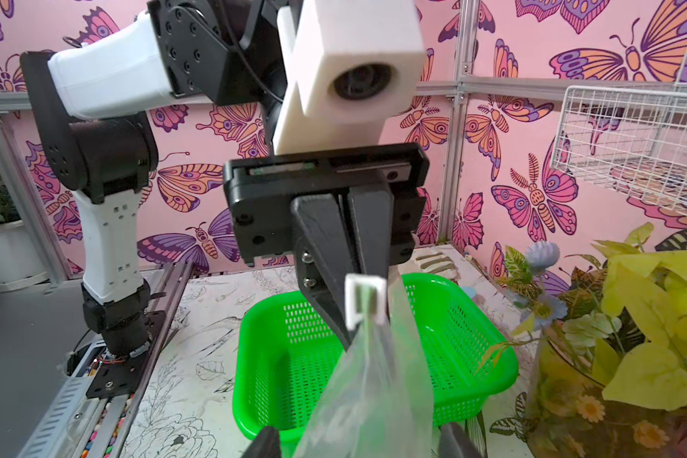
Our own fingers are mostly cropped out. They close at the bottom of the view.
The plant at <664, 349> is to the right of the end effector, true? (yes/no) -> yes
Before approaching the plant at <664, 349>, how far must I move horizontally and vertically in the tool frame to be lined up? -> right: 8.9 inches and down: 3.2 inches
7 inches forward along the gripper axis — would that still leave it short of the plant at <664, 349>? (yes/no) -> no
